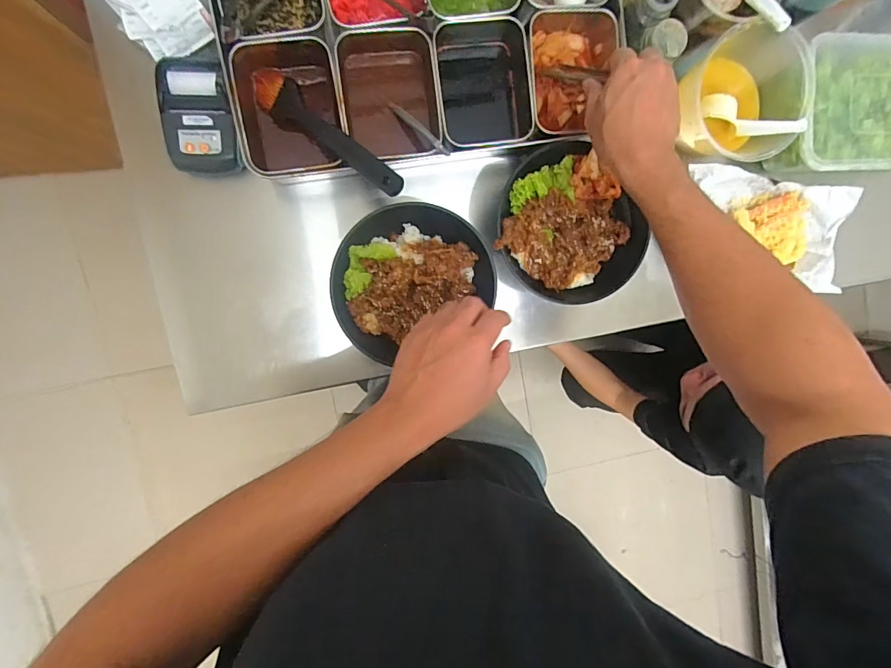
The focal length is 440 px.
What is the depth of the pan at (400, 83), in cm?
49.8
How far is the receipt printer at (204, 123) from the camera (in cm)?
47.0
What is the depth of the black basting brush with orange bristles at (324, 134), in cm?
47.3
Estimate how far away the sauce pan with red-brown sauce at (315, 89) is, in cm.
48.2
